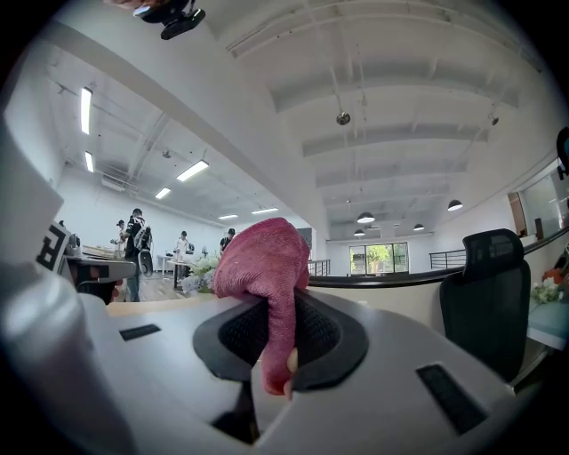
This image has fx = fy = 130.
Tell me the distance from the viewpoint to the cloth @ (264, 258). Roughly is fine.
0.1 meters.

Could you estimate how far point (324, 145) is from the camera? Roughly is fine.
It's about 2.8 meters away.

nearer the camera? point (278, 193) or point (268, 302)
Point (268, 302) is nearer the lens.

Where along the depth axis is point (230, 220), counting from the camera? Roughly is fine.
Around 6.3 meters.

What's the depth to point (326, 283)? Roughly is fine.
Somewhere near 0.5 meters.

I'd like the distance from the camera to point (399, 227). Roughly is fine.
Point (399, 227) sits about 4.8 meters away.

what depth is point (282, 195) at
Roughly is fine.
I'd estimate 2.3 meters.

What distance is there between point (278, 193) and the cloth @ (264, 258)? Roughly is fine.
Somewhere around 2.2 meters.

